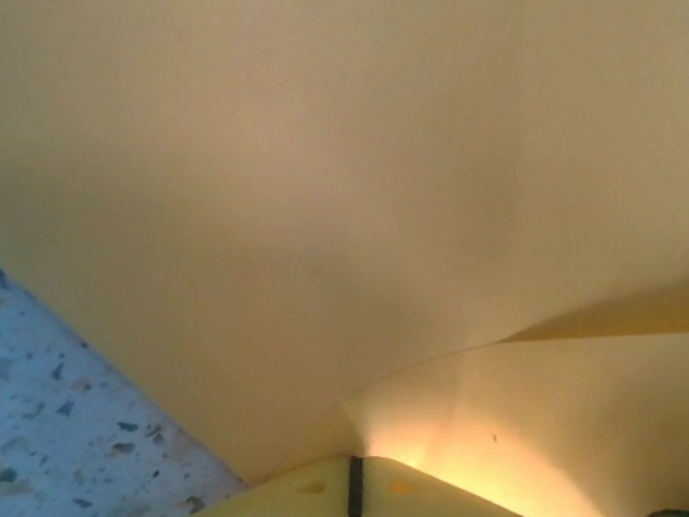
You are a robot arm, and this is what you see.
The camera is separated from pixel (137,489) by 0.071 m.
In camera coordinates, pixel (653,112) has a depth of 0.076 m.
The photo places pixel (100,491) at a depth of 0.069 m.
